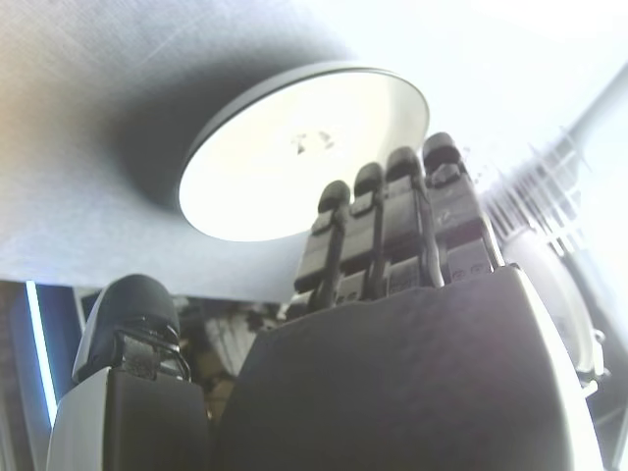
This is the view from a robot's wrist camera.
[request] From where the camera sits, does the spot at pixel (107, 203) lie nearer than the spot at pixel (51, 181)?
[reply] No
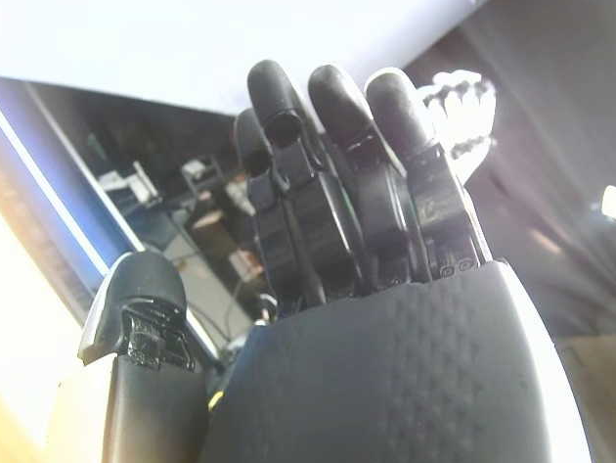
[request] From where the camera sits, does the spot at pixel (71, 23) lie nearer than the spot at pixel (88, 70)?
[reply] Yes
